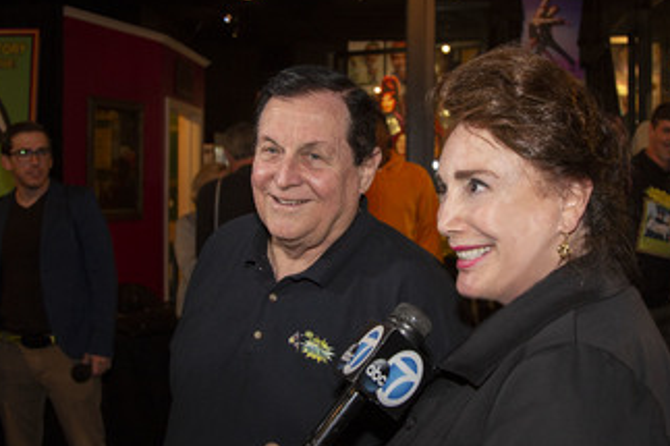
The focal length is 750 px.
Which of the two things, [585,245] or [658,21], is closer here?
[585,245]

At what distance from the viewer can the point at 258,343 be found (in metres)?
1.78

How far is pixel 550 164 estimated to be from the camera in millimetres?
1222

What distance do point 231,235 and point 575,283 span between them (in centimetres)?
119

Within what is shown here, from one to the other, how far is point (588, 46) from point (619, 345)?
14.0ft

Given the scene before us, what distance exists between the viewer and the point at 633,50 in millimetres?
5471

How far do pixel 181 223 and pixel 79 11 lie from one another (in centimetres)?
288

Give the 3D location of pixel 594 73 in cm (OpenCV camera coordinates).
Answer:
(172, -99, 483)

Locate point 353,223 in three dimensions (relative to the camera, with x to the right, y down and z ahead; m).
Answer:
(0.05, 0.00, 1.91)

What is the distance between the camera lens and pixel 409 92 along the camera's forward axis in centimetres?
435

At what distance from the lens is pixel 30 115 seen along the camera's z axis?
7.11m

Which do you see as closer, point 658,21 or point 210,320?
point 210,320

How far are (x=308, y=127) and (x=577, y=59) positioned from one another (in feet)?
12.3

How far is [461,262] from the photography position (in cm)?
136

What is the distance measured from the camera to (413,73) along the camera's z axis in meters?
4.37

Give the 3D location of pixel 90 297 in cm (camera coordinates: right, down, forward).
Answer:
(-124, 38, 398)

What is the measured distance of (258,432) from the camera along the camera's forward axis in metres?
1.72

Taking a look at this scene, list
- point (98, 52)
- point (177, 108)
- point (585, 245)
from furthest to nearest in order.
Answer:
point (177, 108)
point (98, 52)
point (585, 245)

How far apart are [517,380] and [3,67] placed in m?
7.04

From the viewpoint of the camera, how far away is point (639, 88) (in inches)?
215

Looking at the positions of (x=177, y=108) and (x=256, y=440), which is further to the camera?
(x=177, y=108)

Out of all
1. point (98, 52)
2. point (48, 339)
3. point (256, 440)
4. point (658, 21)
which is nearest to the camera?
point (256, 440)

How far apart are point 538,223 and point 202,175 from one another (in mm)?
5357
